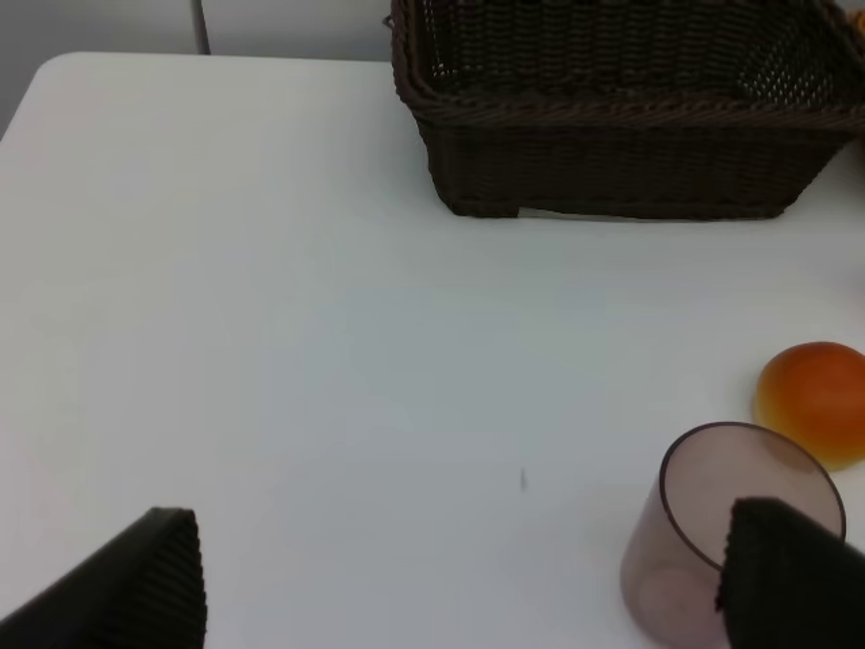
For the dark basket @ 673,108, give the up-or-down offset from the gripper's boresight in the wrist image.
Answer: up by 0.7 cm
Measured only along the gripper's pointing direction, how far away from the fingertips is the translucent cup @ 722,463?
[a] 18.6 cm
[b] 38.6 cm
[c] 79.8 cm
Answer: [a] 18.6 cm
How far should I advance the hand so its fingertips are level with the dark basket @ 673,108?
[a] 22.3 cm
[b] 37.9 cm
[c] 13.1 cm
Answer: [b] 37.9 cm
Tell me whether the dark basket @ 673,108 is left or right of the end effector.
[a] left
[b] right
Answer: [b] right
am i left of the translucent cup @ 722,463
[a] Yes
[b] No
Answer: [a] Yes
